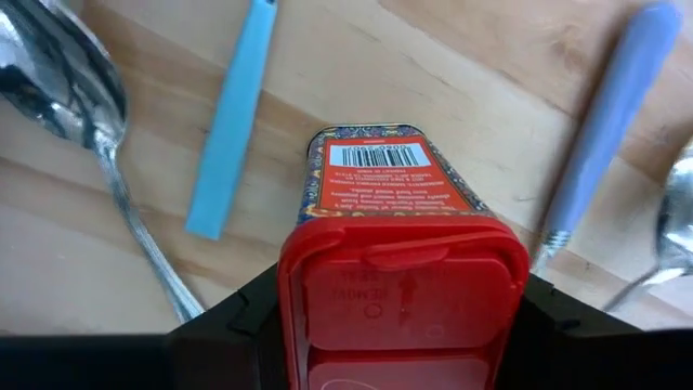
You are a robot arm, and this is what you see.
> how much left or right till im lined up with the lilac-handled spoon at (x=606, y=119)
[inches]
The left-right offset of the lilac-handled spoon at (x=606, y=119) with respect to the end effector is 3.3 in right.
> need to line up on the blue-handled spoon at (x=234, y=119), how much each way
[inches]
The end effector points straight at the blue-handled spoon at (x=234, y=119) after shifting 2.0 in left and 1.5 in up.
> Say whether the red flip-top lid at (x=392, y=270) is less than 1 in from the pincer tips. (yes/no)
no
> How far past the fingertips, in the pointing direction, is the blue-handled spoon at (x=234, y=119) (inches)?
Ignoring sideways offset, the blue-handled spoon at (x=234, y=119) is ahead of the fingertips along the approach axis by 1.2 in.
